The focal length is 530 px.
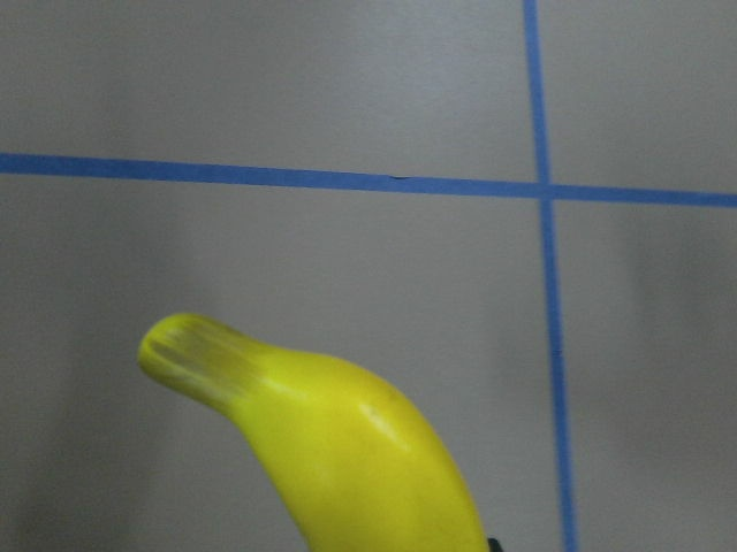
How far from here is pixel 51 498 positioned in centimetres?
29.1

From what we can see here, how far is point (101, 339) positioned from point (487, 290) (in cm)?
22.3

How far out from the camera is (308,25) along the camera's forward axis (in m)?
0.326

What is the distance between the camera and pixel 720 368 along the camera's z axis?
0.324 m

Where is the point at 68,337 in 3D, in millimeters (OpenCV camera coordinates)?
(-168, 33, 299)

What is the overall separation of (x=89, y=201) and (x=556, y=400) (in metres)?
0.296

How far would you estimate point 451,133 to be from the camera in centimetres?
32.6

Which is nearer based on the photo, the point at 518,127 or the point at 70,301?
the point at 70,301

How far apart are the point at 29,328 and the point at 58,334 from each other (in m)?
0.016

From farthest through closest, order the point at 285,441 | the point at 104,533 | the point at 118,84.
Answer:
the point at 118,84
the point at 104,533
the point at 285,441

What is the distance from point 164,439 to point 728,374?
335 millimetres

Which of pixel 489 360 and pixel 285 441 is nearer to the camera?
pixel 285 441

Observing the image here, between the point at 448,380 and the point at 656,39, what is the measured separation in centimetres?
25.7

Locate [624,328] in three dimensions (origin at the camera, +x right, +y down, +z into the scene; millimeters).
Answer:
(155, 30, 322)

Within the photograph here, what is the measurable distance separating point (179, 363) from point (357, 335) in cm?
19.2

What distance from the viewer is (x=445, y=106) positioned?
328mm

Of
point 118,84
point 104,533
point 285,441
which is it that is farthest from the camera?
point 118,84

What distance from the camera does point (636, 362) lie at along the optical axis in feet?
1.052

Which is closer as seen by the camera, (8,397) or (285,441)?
(285,441)

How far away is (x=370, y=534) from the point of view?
110mm

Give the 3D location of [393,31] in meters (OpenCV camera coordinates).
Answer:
(0.015, -0.153, 0.330)

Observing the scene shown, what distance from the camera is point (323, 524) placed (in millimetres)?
114

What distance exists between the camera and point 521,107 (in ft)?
1.087
